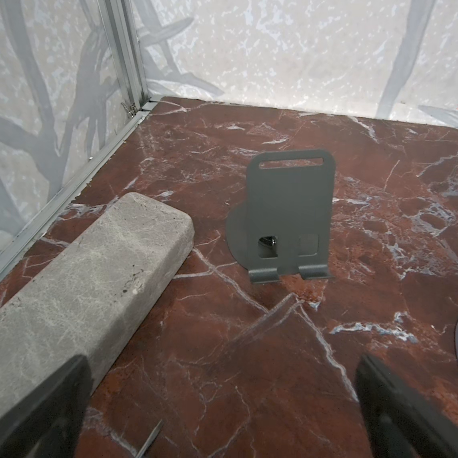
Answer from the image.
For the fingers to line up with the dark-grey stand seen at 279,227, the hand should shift four centimetres to the right.
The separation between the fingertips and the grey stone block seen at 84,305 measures ten centimetres.
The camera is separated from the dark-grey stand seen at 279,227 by nineteen centimetres.
